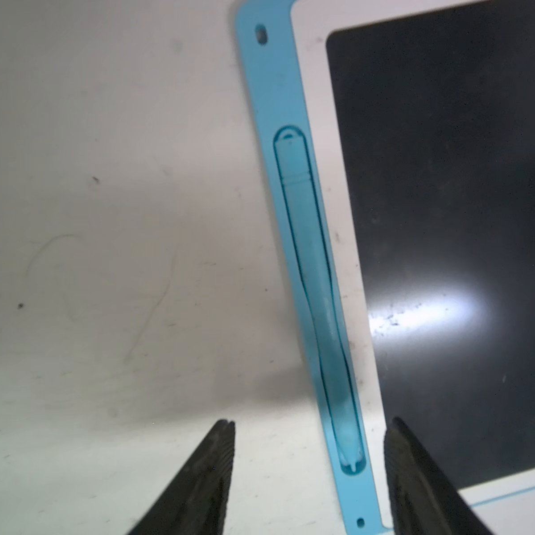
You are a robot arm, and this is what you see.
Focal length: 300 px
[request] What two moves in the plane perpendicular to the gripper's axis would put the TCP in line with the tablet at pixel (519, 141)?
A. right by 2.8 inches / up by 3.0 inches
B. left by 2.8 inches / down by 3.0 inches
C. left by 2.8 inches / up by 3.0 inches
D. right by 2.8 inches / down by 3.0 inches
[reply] A. right by 2.8 inches / up by 3.0 inches
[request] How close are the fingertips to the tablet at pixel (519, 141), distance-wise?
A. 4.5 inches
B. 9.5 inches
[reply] A. 4.5 inches
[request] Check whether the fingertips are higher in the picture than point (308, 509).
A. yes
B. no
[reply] A. yes
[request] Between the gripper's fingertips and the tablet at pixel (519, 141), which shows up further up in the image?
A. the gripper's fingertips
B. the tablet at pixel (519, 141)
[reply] B. the tablet at pixel (519, 141)
